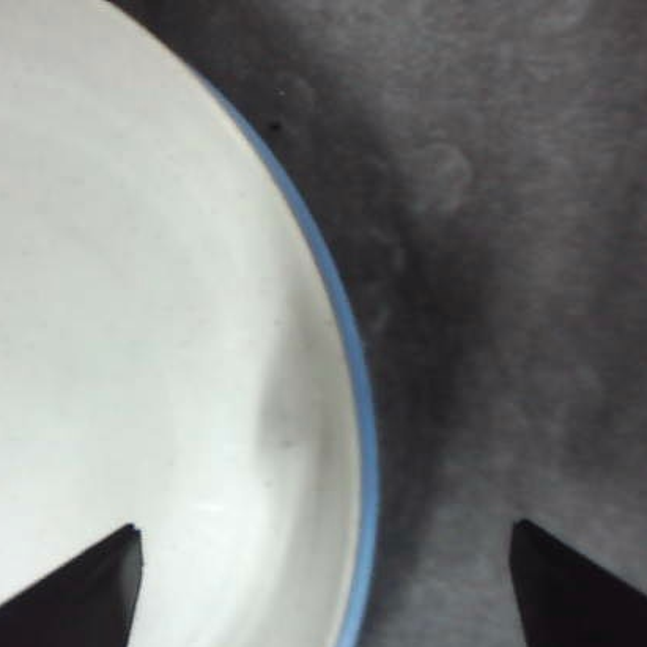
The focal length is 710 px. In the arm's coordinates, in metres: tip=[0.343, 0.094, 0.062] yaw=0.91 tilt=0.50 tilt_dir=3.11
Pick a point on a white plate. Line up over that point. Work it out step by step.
White plate: pixel (29, 345)
Going straight down, the gripper lands at: (347, 534)
Offset right in the image ≈ -0.084 m
Offset up in the image ≈ 0.038 m
Image right, in the arm's axes = (cos(yaw), sin(yaw)) = (cos(0.91), sin(0.91)) = (0.614, 0.790)
Image up, in the arm's axes = (-sin(yaw), cos(yaw)) = (-0.790, 0.614)
Move = offset right × image right + offset up × image up = -0.084 × (0.614, 0.790) + 0.038 × (-0.790, 0.614) = (-0.082, -0.043) m
Target = tip + move = (0.343, 0.094) + (-0.082, -0.043) = (0.261, 0.051) m
Distance to move = √((-0.082)² + (-0.043)²) = 0.093 m
Lined up already (within 0.02 m)? 0.093 ≥ 0.02, so no
